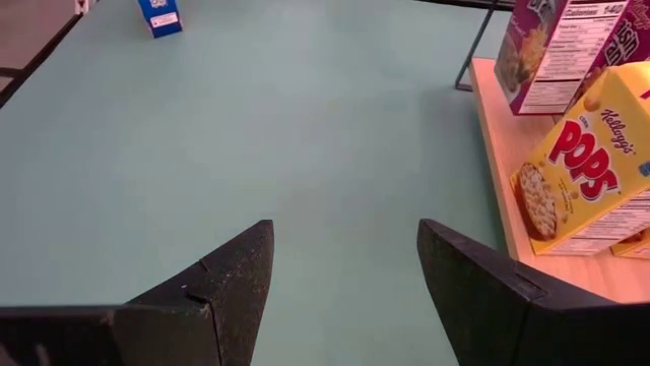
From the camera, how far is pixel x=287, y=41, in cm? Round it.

46 centimeters

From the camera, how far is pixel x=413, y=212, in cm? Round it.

32 centimeters

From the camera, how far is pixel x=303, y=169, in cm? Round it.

34 centimeters

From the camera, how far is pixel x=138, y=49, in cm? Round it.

43 centimeters

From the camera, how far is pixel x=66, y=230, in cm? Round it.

29 centimeters

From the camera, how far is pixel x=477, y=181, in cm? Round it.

34 centimeters

